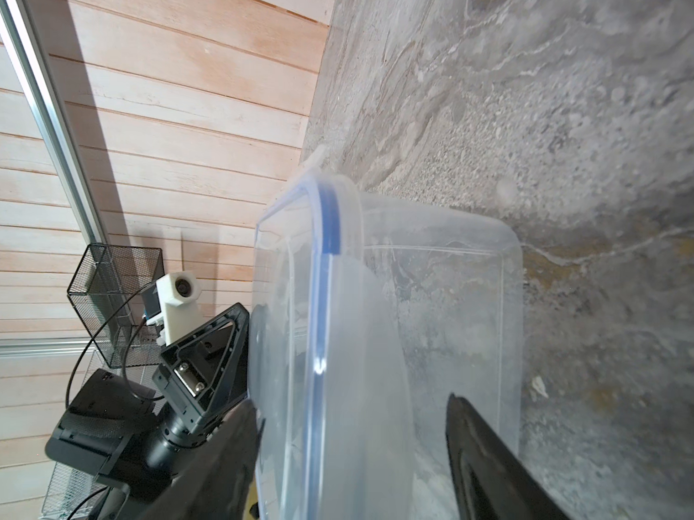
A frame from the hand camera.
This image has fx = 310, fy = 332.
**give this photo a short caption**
robot gripper at a clear plastic tub

**Is it a move to the right to line the TCP up with the box seen at (455, 304)? (Y/N)**
Y

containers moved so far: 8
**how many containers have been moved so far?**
8 containers have been moved so far.

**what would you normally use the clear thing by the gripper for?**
storing things, often food

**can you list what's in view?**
a clear plastic container with a blue rim, black gripper fingers, another robot arm with a white camera-like part, black wire baskets, a grey stone-look surface and a wood plank wall.

